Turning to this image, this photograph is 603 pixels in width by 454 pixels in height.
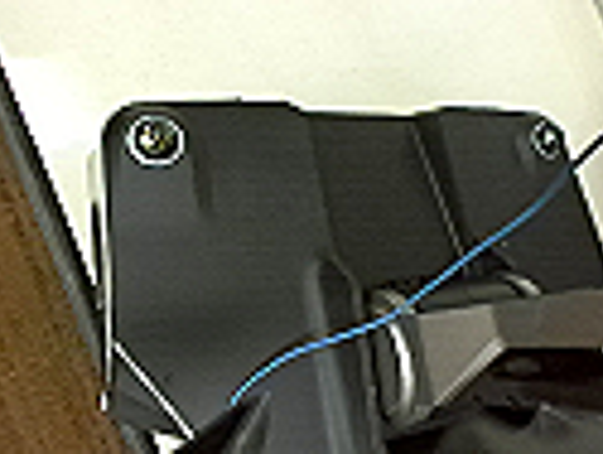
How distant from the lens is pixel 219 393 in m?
0.40

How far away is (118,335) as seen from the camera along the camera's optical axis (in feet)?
1.32

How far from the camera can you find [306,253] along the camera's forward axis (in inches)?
17.80

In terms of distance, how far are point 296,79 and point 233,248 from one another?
1.761 feet

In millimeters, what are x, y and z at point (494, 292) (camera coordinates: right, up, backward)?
(192, -65, -425)

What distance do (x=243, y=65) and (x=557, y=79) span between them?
2.757ft

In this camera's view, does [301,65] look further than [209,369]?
Yes

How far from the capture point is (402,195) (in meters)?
0.57

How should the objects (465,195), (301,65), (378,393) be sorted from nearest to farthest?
(378,393) < (465,195) < (301,65)

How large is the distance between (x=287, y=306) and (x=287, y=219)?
0.297 ft

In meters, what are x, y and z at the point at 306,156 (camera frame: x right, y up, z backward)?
(0.006, 0.078, -0.488)

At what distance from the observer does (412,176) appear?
589 millimetres

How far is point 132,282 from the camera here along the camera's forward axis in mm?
414

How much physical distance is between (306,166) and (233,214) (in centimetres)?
9.8

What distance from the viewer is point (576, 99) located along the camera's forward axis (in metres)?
1.13

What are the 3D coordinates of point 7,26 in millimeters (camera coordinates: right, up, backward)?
(-449, 307, -698)

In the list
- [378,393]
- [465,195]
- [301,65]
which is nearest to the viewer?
[378,393]

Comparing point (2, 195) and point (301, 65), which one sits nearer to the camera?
point (2, 195)

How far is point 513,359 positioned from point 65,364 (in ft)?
2.00

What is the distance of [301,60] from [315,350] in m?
0.65

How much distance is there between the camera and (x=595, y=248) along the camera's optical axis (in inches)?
23.77

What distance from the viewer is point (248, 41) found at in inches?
33.63

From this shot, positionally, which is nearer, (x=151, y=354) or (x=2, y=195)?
(x=151, y=354)
